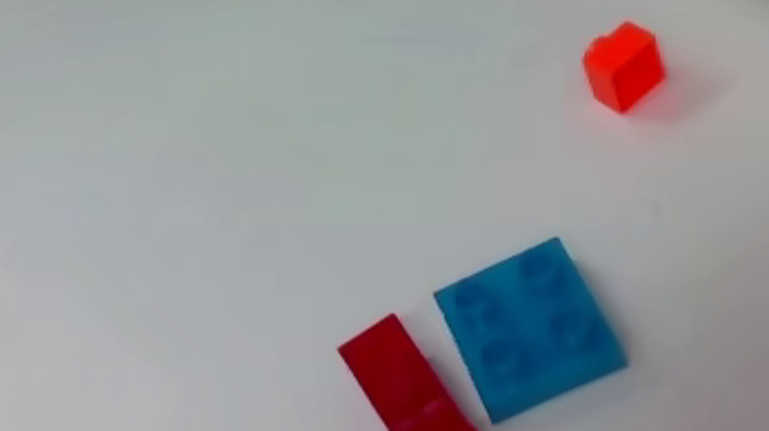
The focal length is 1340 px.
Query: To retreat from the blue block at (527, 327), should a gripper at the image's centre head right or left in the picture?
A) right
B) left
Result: B)
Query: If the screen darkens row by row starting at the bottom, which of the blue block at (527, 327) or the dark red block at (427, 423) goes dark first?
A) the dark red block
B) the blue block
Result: A)
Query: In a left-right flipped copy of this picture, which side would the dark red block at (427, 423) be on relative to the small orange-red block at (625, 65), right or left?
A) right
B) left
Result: A)
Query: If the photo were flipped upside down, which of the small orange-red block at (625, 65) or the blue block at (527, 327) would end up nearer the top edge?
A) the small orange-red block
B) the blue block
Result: B)
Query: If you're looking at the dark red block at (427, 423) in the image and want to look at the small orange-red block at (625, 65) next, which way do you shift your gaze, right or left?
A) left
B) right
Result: B)
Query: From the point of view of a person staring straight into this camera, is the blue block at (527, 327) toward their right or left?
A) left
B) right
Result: A)
